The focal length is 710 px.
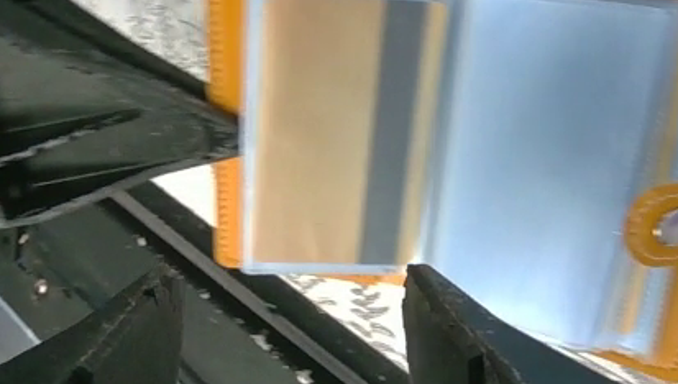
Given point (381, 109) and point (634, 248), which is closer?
point (634, 248)

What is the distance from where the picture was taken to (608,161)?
18.9 centimetres

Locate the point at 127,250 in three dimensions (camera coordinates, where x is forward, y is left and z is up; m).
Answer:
(0.360, 0.110, -0.030)

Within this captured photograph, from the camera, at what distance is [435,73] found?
0.686ft

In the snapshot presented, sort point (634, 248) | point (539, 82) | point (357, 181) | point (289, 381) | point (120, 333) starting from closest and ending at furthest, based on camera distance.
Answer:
point (120, 333) < point (634, 248) < point (539, 82) < point (357, 181) < point (289, 381)

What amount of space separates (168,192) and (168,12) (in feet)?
0.28

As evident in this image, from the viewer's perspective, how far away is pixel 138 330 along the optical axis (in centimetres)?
10.8

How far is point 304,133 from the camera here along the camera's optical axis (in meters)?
0.21

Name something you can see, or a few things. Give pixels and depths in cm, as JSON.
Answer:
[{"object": "card holder", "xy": [554, 141], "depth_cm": 19.5}]

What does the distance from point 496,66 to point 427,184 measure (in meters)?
0.04

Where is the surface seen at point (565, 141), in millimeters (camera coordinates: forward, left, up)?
(194, -60, 13)

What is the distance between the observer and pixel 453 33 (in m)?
0.20

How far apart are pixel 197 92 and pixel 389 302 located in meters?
0.10

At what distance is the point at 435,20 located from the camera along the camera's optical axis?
0.666 ft

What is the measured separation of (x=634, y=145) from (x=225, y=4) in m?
0.12

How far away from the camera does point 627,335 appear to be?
202 mm

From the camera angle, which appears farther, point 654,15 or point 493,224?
point 493,224

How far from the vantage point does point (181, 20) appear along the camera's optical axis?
30.3 centimetres
